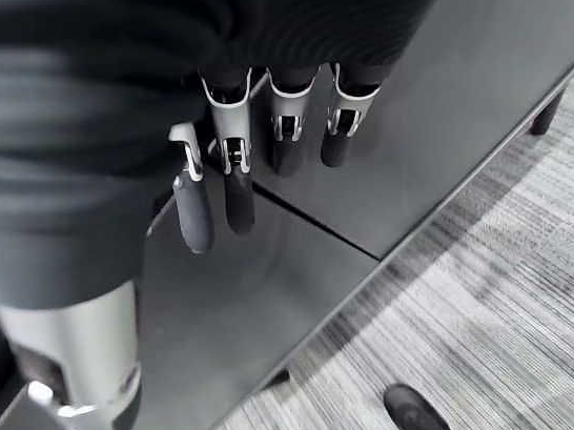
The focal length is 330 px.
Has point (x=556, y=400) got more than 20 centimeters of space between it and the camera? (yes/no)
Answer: Yes.
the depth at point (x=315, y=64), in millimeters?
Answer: 83 millimeters.
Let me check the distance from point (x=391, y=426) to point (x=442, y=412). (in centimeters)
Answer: 9 centimeters.
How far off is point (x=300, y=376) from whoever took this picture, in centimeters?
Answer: 70 centimeters.
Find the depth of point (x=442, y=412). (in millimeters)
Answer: 574 millimeters.
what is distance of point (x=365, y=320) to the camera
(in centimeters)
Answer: 68 centimeters.
